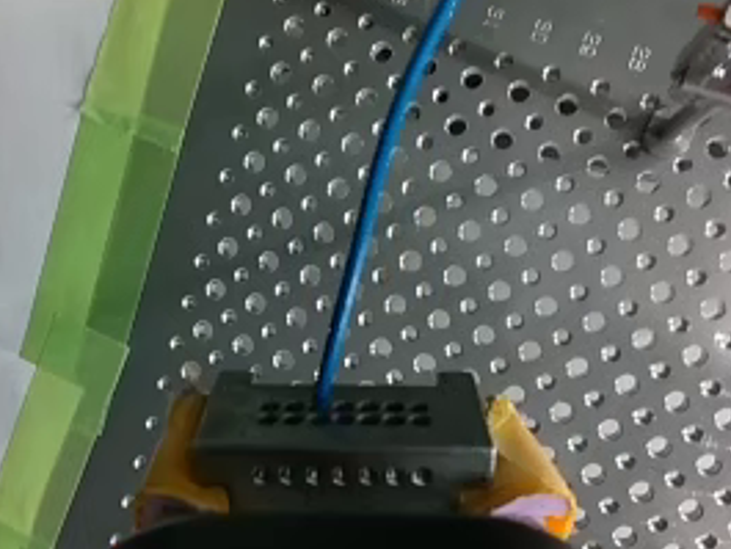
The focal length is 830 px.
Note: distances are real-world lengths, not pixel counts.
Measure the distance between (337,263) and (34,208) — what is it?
147mm

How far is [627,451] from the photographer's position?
34.5 cm

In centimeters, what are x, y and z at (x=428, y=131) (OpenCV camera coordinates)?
(2.7, -6.0, 35.4)

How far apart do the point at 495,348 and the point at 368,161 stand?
3.80 inches

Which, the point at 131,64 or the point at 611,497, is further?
the point at 131,64

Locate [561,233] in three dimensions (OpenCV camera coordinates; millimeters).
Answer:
(80, -17, 346)

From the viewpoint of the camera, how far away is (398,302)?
36.0 centimetres

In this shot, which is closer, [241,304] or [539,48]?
[539,48]

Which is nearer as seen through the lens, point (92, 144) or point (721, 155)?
point (721, 155)

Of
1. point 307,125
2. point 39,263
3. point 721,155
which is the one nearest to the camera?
point 721,155

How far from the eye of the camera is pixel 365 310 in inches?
14.22

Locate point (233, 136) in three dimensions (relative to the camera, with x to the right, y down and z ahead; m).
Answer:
(-0.059, -0.061, 0.369)

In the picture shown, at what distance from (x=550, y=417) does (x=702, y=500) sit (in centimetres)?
6.7

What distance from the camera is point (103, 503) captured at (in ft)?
1.27

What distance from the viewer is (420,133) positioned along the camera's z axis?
355 mm

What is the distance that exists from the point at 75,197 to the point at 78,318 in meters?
0.06

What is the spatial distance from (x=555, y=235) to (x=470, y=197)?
39 mm

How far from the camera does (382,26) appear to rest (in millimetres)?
356

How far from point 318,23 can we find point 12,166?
0.522 feet

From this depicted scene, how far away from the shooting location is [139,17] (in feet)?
1.23

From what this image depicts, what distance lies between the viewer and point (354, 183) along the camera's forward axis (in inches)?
14.18

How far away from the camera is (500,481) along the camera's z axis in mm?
116

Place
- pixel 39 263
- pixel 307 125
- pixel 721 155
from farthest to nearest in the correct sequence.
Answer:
pixel 39 263 > pixel 307 125 > pixel 721 155
